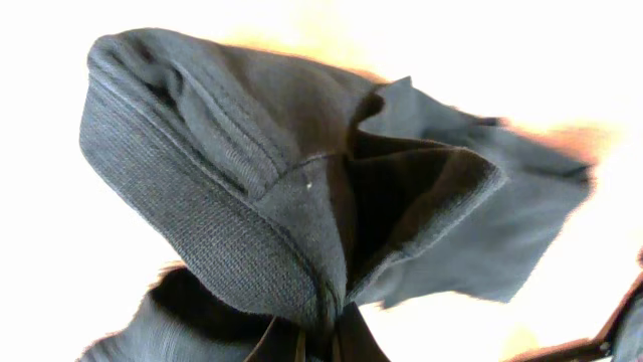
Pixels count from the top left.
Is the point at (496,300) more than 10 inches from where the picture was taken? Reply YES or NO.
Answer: YES
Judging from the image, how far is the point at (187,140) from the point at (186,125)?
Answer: 0.2 inches
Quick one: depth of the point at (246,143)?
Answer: 4.5 inches, roughly.
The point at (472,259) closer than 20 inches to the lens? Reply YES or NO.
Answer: YES
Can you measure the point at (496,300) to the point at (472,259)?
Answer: Around 3.1 inches.
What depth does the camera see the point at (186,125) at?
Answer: The camera is 4.3 inches from the point at (186,125).
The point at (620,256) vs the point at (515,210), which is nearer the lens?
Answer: I'd say the point at (515,210).
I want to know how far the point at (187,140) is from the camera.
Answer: Depth: 4.3 inches.
